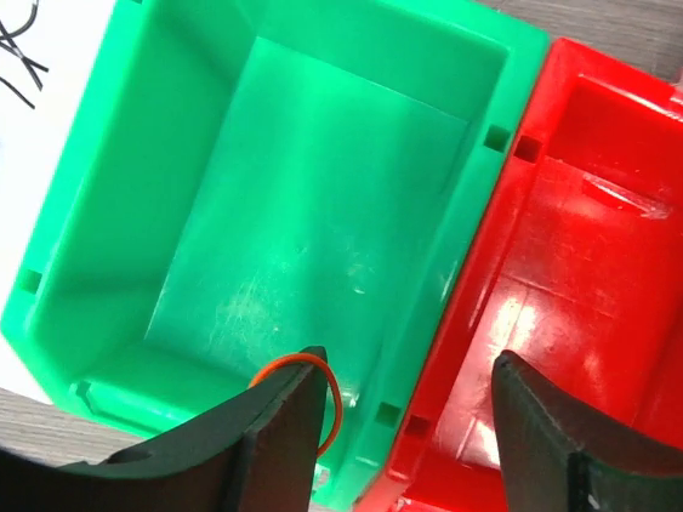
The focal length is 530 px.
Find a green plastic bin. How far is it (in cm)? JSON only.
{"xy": [282, 160], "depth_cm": 22.6}
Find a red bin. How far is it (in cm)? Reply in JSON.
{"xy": [675, 251], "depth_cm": 23.6}
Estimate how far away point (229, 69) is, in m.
0.208
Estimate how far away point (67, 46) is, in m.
0.149
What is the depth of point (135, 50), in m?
0.148
